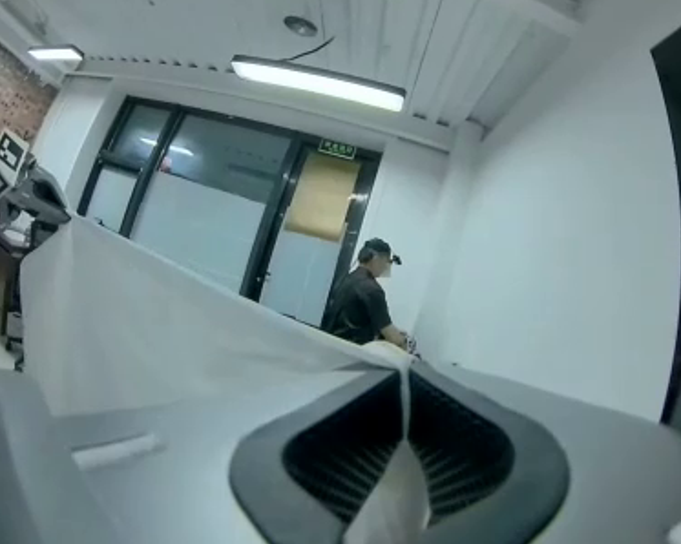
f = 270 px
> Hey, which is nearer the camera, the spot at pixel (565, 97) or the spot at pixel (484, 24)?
the spot at pixel (565, 97)
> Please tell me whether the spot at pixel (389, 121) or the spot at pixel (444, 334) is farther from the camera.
the spot at pixel (389, 121)
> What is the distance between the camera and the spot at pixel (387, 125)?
around 2.26 m
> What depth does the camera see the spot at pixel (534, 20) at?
around 0.85 m
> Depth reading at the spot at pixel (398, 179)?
around 2.34 m
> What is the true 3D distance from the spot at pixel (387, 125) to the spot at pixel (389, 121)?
around 0.04 m
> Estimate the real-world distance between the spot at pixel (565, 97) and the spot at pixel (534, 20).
around 0.55 m
